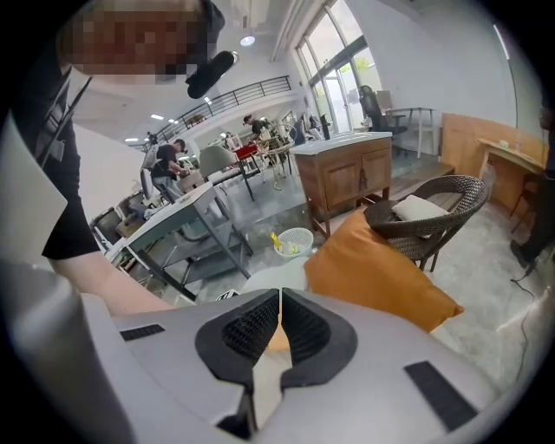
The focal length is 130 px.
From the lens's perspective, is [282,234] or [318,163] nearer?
[318,163]

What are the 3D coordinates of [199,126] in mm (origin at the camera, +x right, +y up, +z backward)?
(-3506, 4255, -4311)

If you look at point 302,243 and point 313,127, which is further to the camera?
point 313,127

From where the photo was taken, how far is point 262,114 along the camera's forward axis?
463.8 cm

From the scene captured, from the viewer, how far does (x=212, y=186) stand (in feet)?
3.000

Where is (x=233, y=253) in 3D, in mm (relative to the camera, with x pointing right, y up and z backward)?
(-433, -258, -1134)

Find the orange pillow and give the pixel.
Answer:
[372,269]

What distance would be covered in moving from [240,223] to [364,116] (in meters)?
4.235

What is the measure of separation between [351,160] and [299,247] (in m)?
0.633

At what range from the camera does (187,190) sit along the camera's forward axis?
1.854 m

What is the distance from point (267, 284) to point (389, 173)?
3.550 feet

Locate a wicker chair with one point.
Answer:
[455, 223]

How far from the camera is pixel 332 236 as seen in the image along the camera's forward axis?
56.6 centimetres

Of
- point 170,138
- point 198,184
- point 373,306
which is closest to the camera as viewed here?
point 373,306

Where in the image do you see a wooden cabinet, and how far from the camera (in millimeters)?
(347, 169), 687 millimeters

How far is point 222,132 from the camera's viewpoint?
4.716 m

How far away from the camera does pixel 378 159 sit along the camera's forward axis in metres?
0.684

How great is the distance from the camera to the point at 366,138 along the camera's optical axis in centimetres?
61.0

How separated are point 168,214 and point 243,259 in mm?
661

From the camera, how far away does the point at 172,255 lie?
98.0cm
